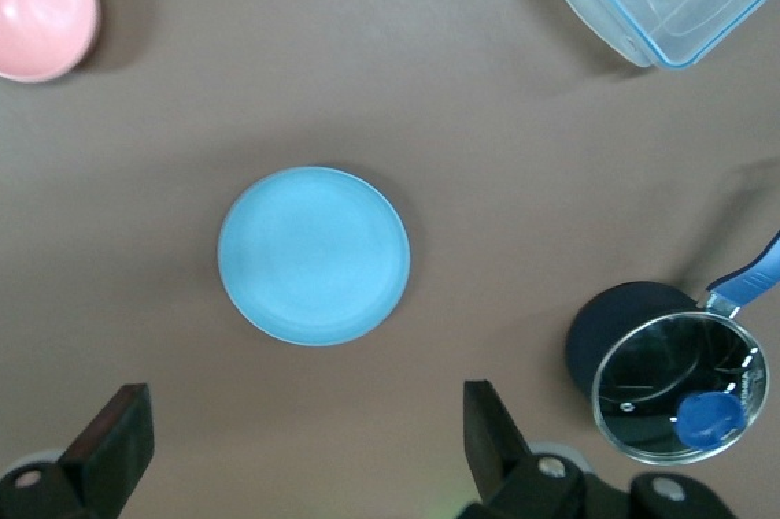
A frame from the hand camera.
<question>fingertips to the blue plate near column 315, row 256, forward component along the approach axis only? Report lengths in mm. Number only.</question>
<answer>413</answer>
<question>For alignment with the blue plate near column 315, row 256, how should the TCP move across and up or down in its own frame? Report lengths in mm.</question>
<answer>left 17 / down 54</answer>
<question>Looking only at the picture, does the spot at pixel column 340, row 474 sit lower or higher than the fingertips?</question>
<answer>lower</answer>
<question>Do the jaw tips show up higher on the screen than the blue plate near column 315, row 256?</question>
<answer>no</answer>
